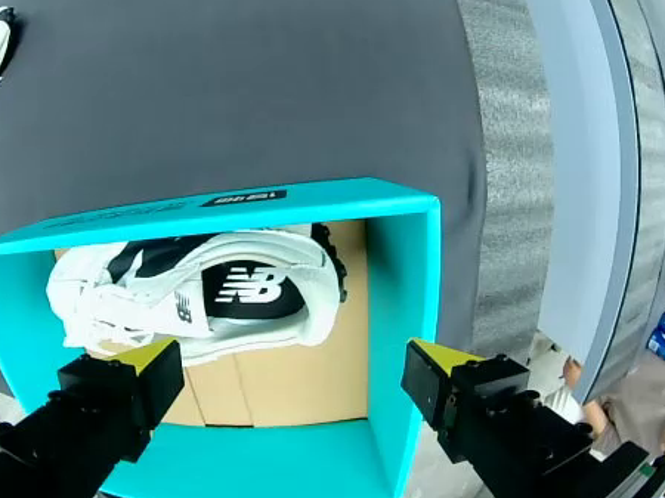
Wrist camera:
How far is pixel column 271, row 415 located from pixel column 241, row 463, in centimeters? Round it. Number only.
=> 7
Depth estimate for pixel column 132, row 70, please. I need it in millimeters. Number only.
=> 221
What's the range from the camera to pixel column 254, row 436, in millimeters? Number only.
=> 330
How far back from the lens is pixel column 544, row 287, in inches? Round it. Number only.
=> 14
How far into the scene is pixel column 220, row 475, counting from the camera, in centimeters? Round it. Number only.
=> 27
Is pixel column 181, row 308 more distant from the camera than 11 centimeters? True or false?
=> True.
